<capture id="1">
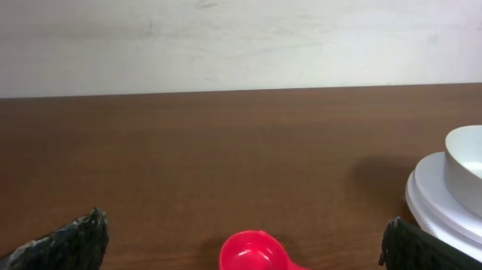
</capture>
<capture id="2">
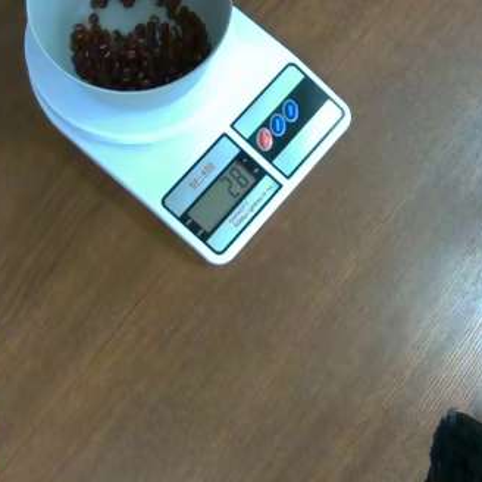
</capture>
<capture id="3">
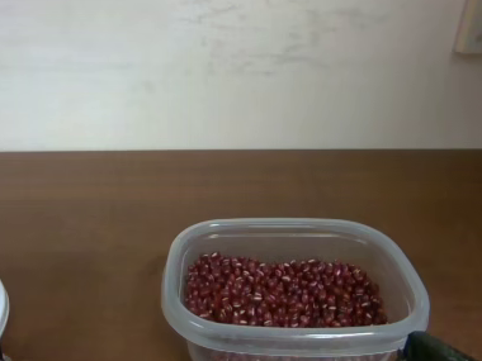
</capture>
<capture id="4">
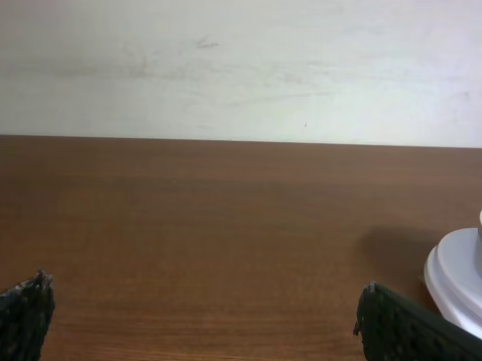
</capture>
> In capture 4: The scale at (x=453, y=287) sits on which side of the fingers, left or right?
Right
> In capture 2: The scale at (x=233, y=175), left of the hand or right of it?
Right
